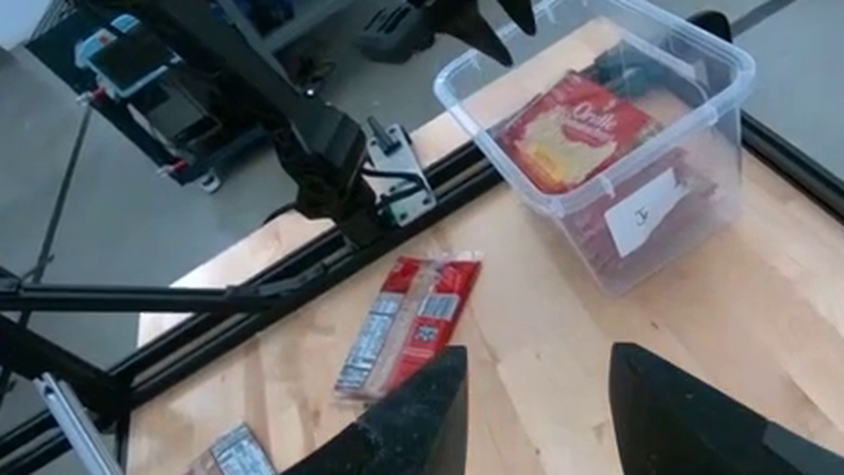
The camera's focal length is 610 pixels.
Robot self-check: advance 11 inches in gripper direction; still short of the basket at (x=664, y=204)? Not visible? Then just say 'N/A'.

Yes.

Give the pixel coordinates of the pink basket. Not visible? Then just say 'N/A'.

N/A

